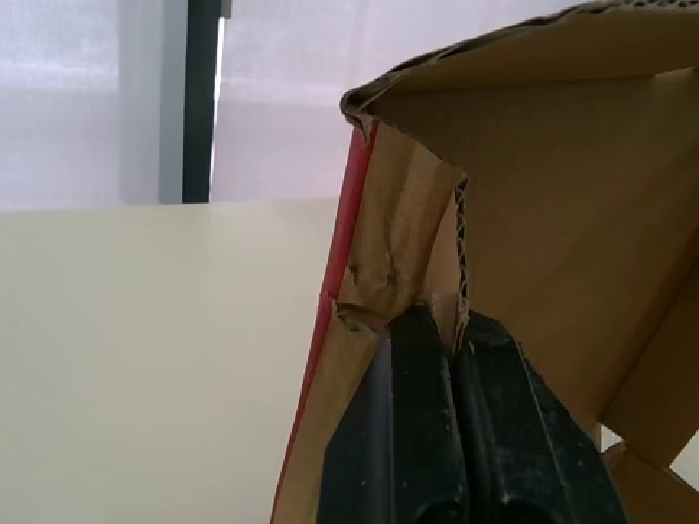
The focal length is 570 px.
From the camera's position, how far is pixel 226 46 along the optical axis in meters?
0.700

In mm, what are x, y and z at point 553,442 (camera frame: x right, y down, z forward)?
(23, 20, 62)

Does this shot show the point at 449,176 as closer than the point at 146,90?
Yes

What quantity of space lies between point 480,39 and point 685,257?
0.200 m

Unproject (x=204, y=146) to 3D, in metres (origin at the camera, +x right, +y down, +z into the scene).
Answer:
(-0.189, -0.151, 0.761)

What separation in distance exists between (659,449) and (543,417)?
25.7 cm

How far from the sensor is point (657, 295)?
241 mm

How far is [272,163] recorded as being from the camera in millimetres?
807

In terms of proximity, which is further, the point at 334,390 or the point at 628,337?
the point at 628,337

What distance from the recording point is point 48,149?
2.175 ft

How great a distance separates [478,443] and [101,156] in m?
0.721

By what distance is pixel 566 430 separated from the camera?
63mm

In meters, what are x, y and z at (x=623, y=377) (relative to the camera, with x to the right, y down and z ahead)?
(0.136, 0.058, 0.273)

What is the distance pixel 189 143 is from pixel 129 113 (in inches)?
3.32

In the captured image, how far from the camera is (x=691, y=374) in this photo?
0.256 m

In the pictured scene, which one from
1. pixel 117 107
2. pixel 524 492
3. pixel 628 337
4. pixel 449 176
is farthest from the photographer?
pixel 117 107

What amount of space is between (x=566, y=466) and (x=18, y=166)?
72.6 cm

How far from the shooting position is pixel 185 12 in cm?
66.6

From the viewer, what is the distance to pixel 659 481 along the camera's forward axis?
278 mm

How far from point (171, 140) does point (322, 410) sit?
2.275ft

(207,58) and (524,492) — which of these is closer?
(524,492)

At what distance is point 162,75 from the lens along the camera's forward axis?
68.9 centimetres

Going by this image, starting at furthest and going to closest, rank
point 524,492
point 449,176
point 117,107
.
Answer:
point 117,107
point 449,176
point 524,492
